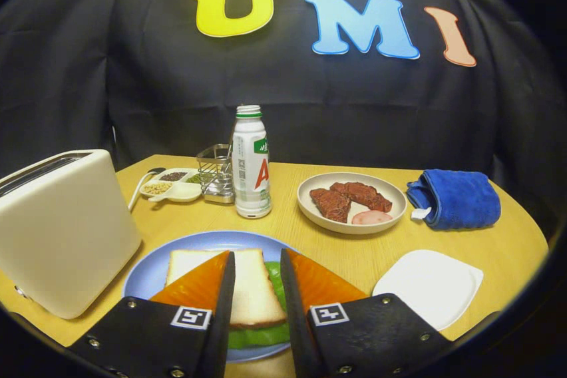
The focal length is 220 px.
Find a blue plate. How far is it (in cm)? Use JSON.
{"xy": [145, 279], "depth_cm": 18.9}
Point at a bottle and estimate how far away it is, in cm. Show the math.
Location: (249, 158)
Opposite edges: (230, 162), (268, 160)
Size in pixels = sqrt((268 - 230)^2 + (162 - 160)^2) = 38 px
Real size: about 5.9 cm
Depth = focal length * real size / size in pixels = 220 * 5.9 / 38 = 34.2 cm
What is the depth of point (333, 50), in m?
0.52
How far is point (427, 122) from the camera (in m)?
0.51
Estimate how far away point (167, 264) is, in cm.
22.3
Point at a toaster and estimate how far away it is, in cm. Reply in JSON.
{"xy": [83, 238], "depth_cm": 16.0}
